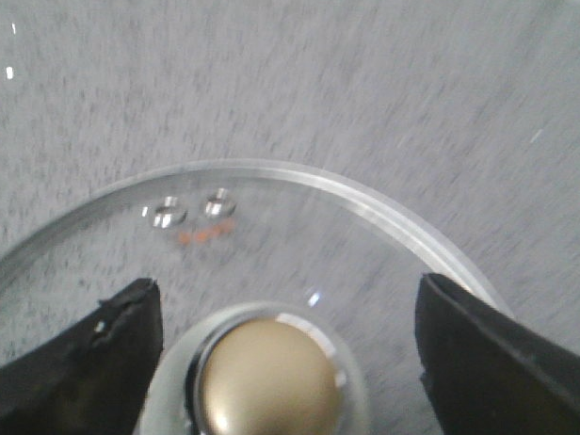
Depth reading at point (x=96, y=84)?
About 0.267 m.
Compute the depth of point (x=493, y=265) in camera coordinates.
About 0.237 m.
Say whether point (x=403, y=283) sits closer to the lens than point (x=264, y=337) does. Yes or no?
No.
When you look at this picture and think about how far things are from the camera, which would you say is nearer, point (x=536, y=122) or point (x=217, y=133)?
Point (x=217, y=133).
